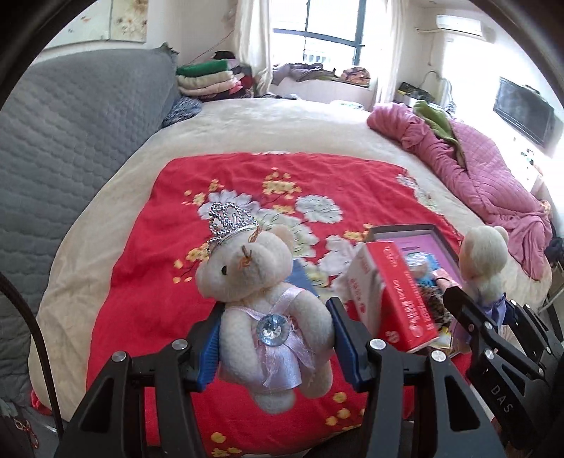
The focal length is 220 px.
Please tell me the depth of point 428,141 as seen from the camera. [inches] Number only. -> 31.3
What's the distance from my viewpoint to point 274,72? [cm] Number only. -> 207.1
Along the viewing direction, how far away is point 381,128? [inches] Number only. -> 39.7
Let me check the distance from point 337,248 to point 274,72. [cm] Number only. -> 274.5
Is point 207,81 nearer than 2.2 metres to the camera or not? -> Yep
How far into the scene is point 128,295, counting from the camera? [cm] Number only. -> 30.9
